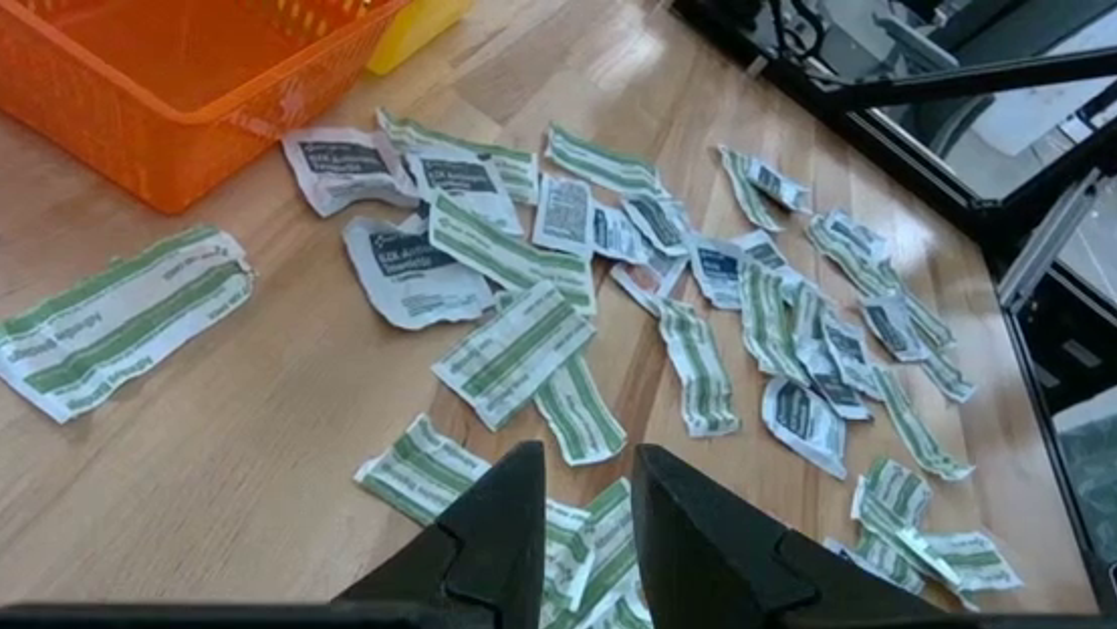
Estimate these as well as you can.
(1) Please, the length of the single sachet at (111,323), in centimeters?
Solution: I'd guess 8.2cm.
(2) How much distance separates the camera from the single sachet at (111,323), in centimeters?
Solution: I'd say 20.3cm.
